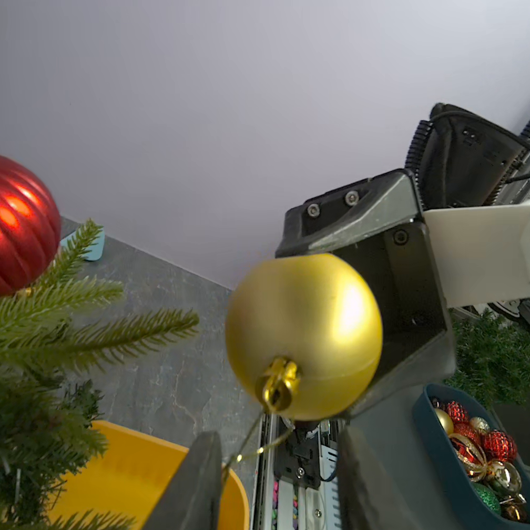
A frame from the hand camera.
the matte gold bauble at (303, 335) from gripper fingertips - 3.0 cm.
